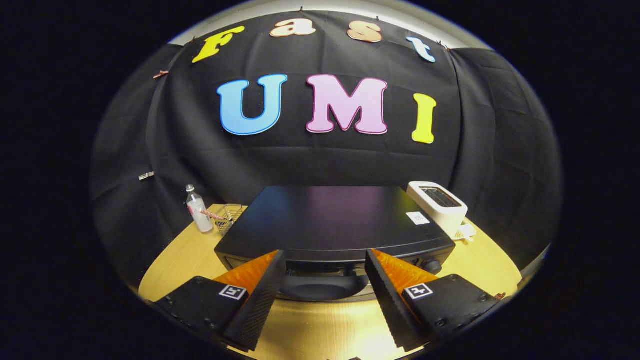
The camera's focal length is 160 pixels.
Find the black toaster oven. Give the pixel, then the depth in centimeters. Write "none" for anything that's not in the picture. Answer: (330, 220), 22.6 cm
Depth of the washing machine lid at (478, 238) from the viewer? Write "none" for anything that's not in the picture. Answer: none
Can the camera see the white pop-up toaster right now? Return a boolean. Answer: True
